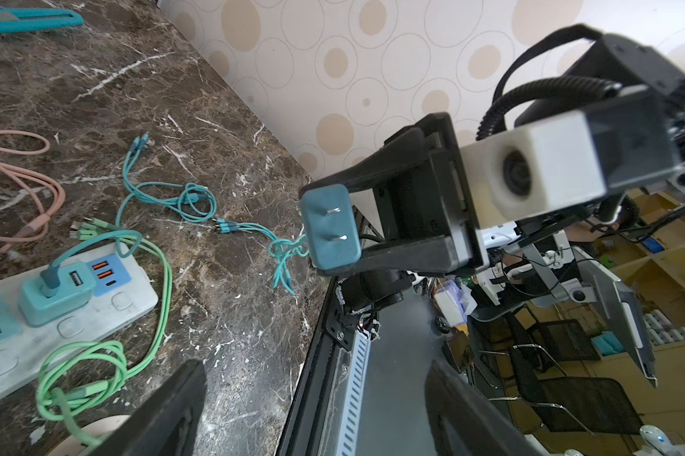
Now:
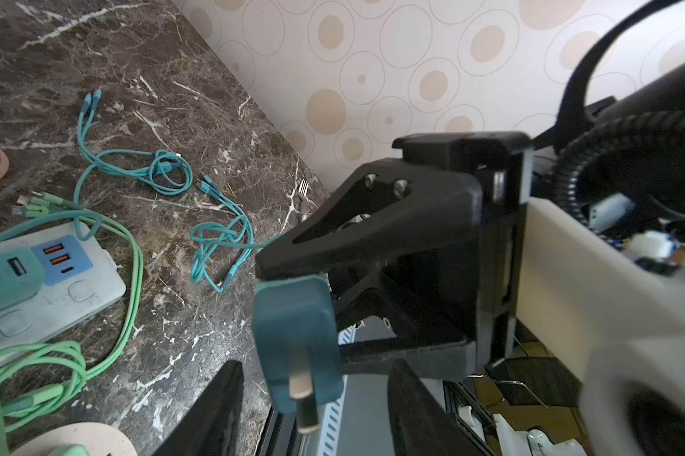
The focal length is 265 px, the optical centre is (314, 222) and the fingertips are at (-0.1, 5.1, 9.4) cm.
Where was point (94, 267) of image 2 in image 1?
[132, 281]
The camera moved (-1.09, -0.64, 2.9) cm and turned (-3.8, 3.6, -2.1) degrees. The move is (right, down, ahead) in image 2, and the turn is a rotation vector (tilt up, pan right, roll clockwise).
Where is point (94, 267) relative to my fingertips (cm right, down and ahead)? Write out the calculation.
Match in image 1: (132, 281)
Lens distortion: small
Corrected for the turn = (132, 281) rotated by (3.8, -3.6, 2.1) degrees = (107, 258)
Disparity in x = 107 - 94 = 13 px
Pixels from centre = 107 - 314 = -207 px
Depth = (focal length × move right - pixels from centre × move ahead) / disparity = (265 × (-1.09) - (-207) × 2.9) / 13 = (-288.85 - (-600.3)) / 13 = 311.45 / 13 = 24.0 cm
Right of the camera ≈ -20.0 cm
Down from the camera ≈ 3.8 cm
Offset = (right, down, depth) - fingertips = (-20.0, 3.8, 24.0) - (-0.1, 5.1, 9.4) = (-19.9, -1.3, 14.6) cm
Between the fingers? no
